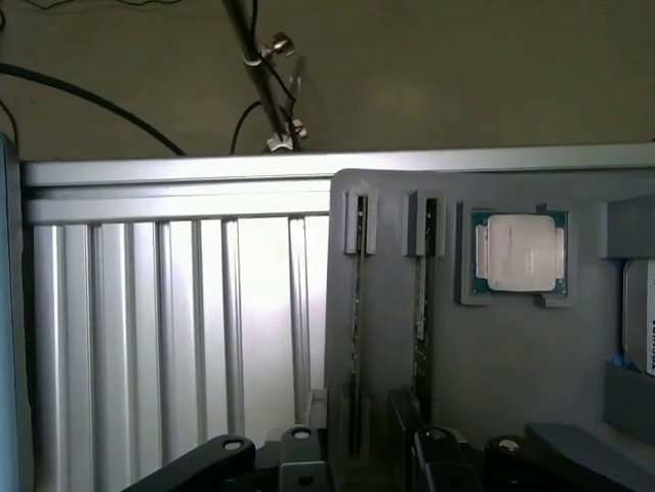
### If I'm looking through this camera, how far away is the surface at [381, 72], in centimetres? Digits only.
112.2

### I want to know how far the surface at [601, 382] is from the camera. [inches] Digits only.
9.1

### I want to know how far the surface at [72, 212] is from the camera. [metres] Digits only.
0.237

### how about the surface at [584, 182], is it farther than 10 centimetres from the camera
yes

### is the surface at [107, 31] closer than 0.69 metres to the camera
no

